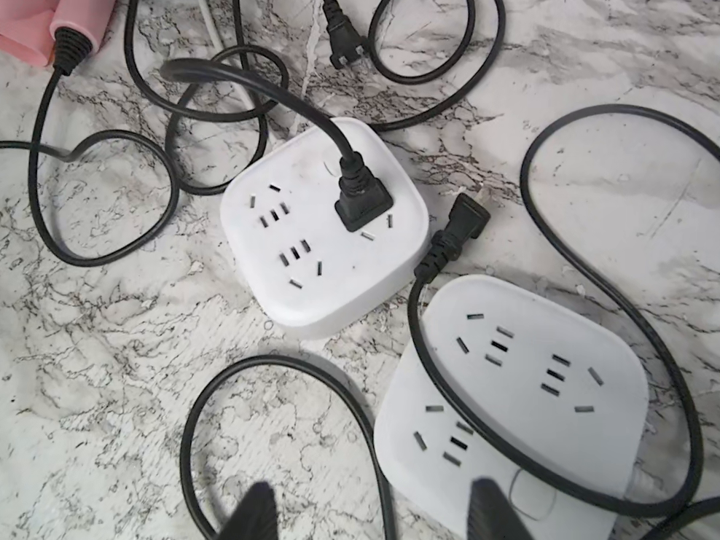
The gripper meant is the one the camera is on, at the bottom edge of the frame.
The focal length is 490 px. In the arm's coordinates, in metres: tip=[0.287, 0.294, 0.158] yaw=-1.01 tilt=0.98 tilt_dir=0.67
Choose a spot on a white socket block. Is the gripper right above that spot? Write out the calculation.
White socket block: at (515, 407)
Going straight down, the gripper lands at: (423, 520)
Offset right in the image ≈ 0.041 m
Offset up in the image ≈ 0.038 m
Image right, in the arm's axes = (cos(yaw), sin(yaw)) = (cos(-1.01), sin(-1.01)) = (0.532, -0.847)
Image up, in the arm's axes = (-sin(yaw), cos(yaw)) = (0.847, 0.532)
Move = offset right × image right + offset up × image up = 0.041 × (0.532, -0.847) + 0.038 × (0.847, 0.532) = (0.054, -0.015) m
Target = tip + move = (0.287, 0.294) + (0.054, -0.015) = (0.341, 0.279) m
Distance to move = √(0.054² + (-0.015)²) = 0.056 m
Lined up (within 0.02 m)? 0.056 ≥ 0.02, so no
